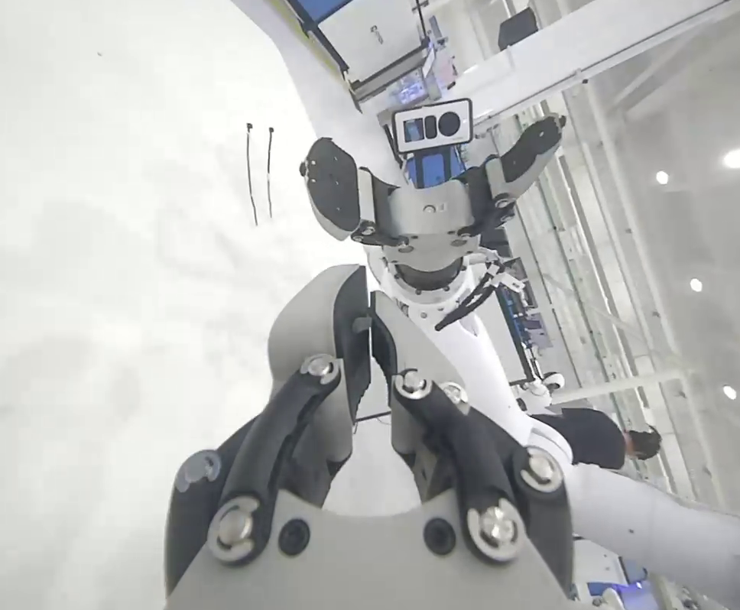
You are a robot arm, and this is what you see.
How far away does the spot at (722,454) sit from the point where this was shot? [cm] 395
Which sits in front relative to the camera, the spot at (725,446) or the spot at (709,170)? spot at (709,170)
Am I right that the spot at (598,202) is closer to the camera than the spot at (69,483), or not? no
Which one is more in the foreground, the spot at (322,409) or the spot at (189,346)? spot at (322,409)
